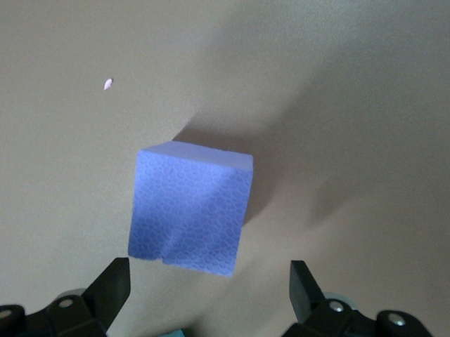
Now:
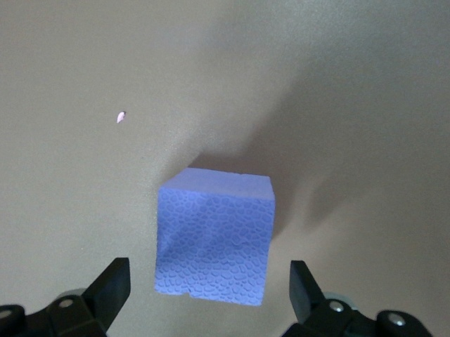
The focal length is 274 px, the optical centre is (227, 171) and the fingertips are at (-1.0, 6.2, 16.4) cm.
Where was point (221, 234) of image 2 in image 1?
[197, 202]
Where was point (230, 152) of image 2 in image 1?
[217, 131]
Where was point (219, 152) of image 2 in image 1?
[206, 128]
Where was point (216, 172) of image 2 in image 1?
[200, 147]
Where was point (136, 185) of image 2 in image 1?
[119, 155]
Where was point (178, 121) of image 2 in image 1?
[166, 93]
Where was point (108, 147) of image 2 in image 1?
[93, 114]
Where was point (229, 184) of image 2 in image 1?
[211, 156]
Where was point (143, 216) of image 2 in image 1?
[124, 186]
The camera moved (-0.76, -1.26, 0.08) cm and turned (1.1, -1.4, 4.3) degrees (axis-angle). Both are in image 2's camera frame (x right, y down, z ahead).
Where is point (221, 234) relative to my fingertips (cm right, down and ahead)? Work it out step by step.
Match in image 1: (197, 202)
Lens distortion: small
Corrected for the turn = (197, 202) rotated by (-1.1, 1.4, -4.3) degrees = (206, 209)
Disparity in y = 209 - 234 = -25 px
Pixels from centre = 209 - 171 = 38 px
Depth = (focal length * move down - pixels from centre * move ahead) / disparity = (274 * (-1.26) - 38 * 0.08) / (-25) = (-345.24 - 3.04) / (-25) = -348.28 / (-25) = 13.9 cm
Right of the camera = (x - centre x) * depth / focal length = (221 - 227) * 13.9 / 274 = -0.3 cm
Down from the camera = (y - centre y) * depth / focal length = (234 - 171) * 13.9 / 274 = 3.2 cm
Offset = (right, down, depth) - fingertips = (-0.3, 3.2, 13.9) - (-1.0, 6.2, 16.4) = (0.7, -3.0, -2.5) cm
Is that point where the fingertips would close? no
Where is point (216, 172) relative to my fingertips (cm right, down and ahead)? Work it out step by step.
Match in image 1: (200, 147)
Lens distortion: small
Corrected for the turn = (200, 147) rotated by (-1.1, 1.4, -4.3) degrees = (205, 154)
Disparity in y = 154 - 172 = -18 px
Pixels from centre = 154 - 171 = -17 px
Depth = (focal length * move down - pixels from centre * move ahead) / disparity = (274 * (-1.26) - (-17) * 0.08) / (-18) = (-345.24 - (-1.36)) / (-18) = -343.88 / (-18) = 19.1 cm
Right of the camera = (x - centre x) * depth / focal length = (216 - 227) * 19.1 / 274 = -0.8 cm
Down from the camera = (y - centre y) * depth / focal length = (172 - 171) * 19.1 / 274 = 0.1 cm
Offset = (right, down, depth) - fingertips = (-0.8, 0.1, 19.1) - (-1.0, 6.2, 16.4) = (0.2, -6.1, 2.7) cm
Is that point where the fingertips would close? no
